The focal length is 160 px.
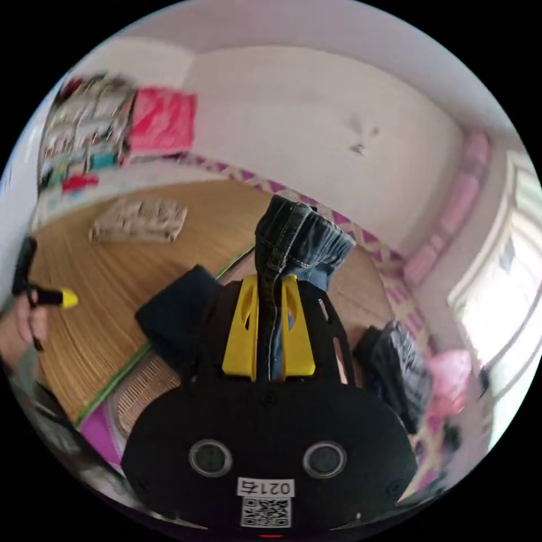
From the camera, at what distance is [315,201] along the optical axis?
1666 mm

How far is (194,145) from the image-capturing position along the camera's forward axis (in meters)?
1.53

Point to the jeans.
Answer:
[293,237]

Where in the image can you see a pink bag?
[451, 378]

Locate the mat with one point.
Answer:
[101,316]

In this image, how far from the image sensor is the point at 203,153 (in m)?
1.58
